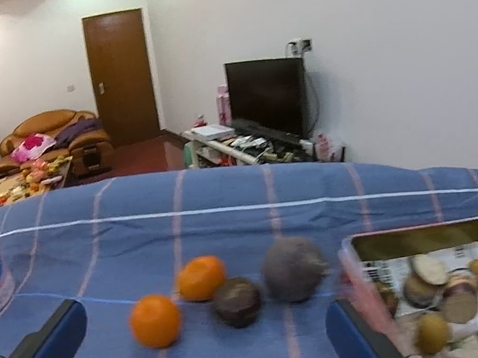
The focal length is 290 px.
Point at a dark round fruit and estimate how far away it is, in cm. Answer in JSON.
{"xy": [238, 298], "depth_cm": 19.6}
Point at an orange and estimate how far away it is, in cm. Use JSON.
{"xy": [154, 317], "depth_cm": 18.4}
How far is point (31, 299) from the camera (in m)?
0.243
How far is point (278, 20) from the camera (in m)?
1.413
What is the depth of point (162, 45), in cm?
333.8
